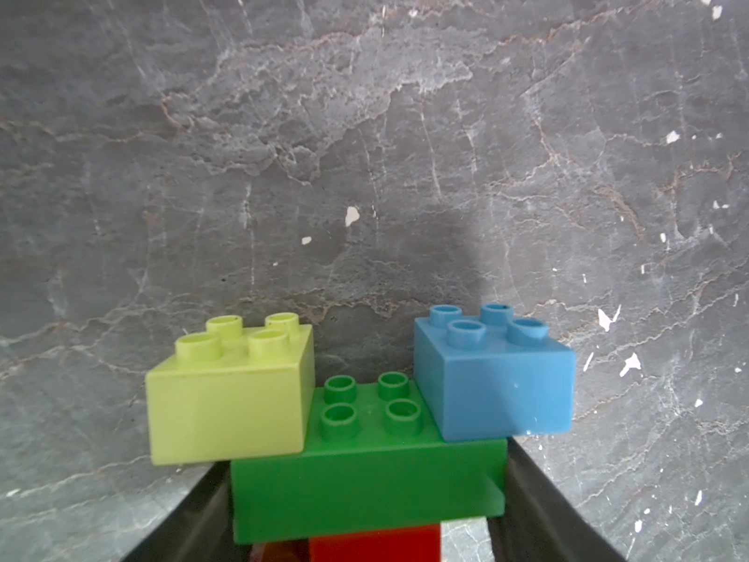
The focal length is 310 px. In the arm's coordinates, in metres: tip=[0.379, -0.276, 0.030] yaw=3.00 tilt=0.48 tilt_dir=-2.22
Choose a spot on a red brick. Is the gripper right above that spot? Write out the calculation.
Red brick: pixel (374, 544)
Spot straight below the gripper: (373, 447)
Error right in the picture: about -0.006 m
Error up in the picture: about -0.010 m
Picture right, in the arm's axes = (cos(yaw), sin(yaw)) = (cos(3.00), sin(3.00)) = (-0.990, 0.141)
Picture up, in the arm's axes = (-sin(yaw), cos(yaw)) = (-0.141, -0.990)
Move = error right * picture right + error up * picture up = -0.006 * (-0.990, 0.141) + (-0.010) * (-0.141, -0.990) = (0.007, 0.009) m
Goal = tip + move = (0.379, -0.276) + (0.007, 0.009) = (0.386, -0.267) m
Length of the move = sqrt(0.007^2 + 0.009^2) = 0.011 m
Lined up (within 0.02 m)? 0.011 < 0.02, so yes
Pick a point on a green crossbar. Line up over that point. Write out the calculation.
Green crossbar: pixel (363, 491)
Spot straight below the gripper: (373, 447)
Error right in the picture: about -0.009 m
Error up in the picture: about 0.005 m, ignoring height (the point only appears below the landing spot because of the viewpoint)
Picture right, in the arm's axes = (cos(yaw), sin(yaw)) = (cos(3.00), sin(3.00)) = (-0.990, 0.141)
Picture up, in the arm's axes = (-sin(yaw), cos(yaw)) = (-0.141, -0.990)
Move = error right * picture right + error up * picture up = -0.009 * (-0.990, 0.141) + 0.005 * (-0.141, -0.990) = (0.008, -0.006) m
Goal = tip + move = (0.379, -0.276) + (0.008, -0.006) = (0.387, -0.282) m
Length of the move = sqrt(0.008^2 + (-0.006)^2) = 0.010 m
Lined up before moving (within 0.02 m)? 0.010 < 0.02, so yes
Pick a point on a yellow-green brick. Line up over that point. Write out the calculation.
Yellow-green brick: pixel (226, 408)
Spot straight below the gripper: (373, 447)
Error right in the picture: about -0.037 m
Error up in the picture: about 0.025 m
Picture right, in the arm's axes = (cos(yaw), sin(yaw)) = (cos(3.00), sin(3.00)) = (-0.990, 0.141)
Picture up, in the arm's axes = (-sin(yaw), cos(yaw)) = (-0.141, -0.990)
Move = error right * picture right + error up * picture up = -0.037 * (-0.990, 0.141) + 0.025 * (-0.141, -0.990) = (0.033, -0.030) m
Goal = tip + move = (0.379, -0.276) + (0.033, -0.030) = (0.412, -0.306) m
Length of the move = sqrt(0.033^2 + (-0.030)^2) = 0.045 m
Lined up before moving (within 0.02 m)? 0.045 >= 0.02, so no
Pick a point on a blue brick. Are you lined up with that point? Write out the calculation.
Blue brick: pixel (498, 384)
Spot straight below the gripper: (373, 447)
Error right in the picture: about 0.022 m
Error up in the picture: about 0.027 m
Picture right, in the arm's axes = (cos(yaw), sin(yaw)) = (cos(3.00), sin(3.00)) = (-0.990, 0.141)
Picture up, in the arm's axes = (-sin(yaw), cos(yaw)) = (-0.141, -0.990)
Move = error right * picture right + error up * picture up = 0.022 * (-0.990, 0.141) + 0.027 * (-0.141, -0.990) = (-0.026, -0.024) m
Goal = tip + move = (0.379, -0.276) + (-0.026, -0.024) = (0.353, -0.300) m
Length of the move = sqrt((-0.026)^2 + (-0.024)^2) = 0.035 m
Lined up (within 0.02 m)? 0.035 >= 0.02, so no
